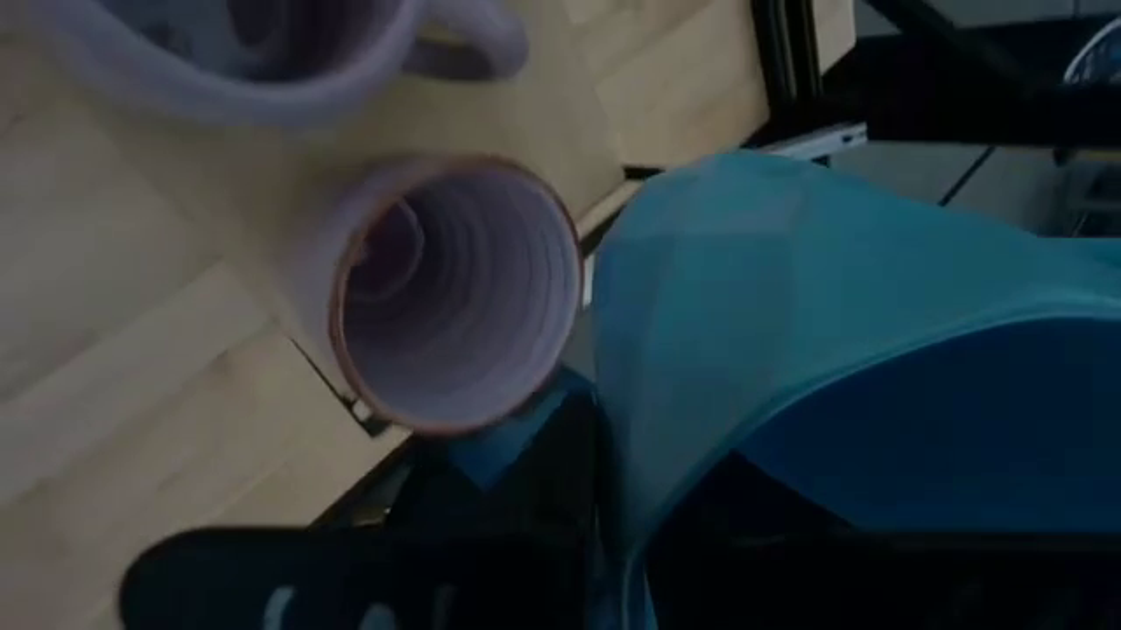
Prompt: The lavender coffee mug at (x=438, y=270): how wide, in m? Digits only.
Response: 0.09

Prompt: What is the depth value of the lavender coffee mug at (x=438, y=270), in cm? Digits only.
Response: 24

